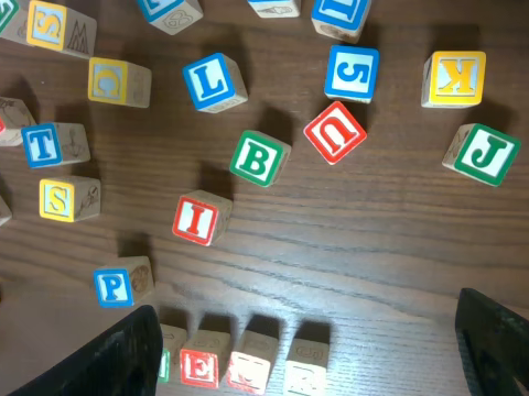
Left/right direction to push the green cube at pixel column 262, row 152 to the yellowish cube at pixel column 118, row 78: left.
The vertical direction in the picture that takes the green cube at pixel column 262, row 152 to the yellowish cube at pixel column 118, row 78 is up.
